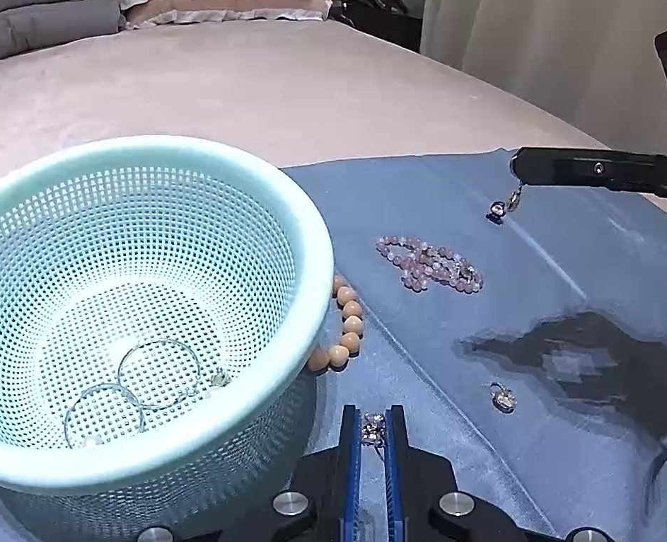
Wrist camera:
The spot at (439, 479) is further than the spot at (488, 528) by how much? About 20mm
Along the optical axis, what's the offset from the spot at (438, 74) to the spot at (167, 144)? About -639mm
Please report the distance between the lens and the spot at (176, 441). About 115mm
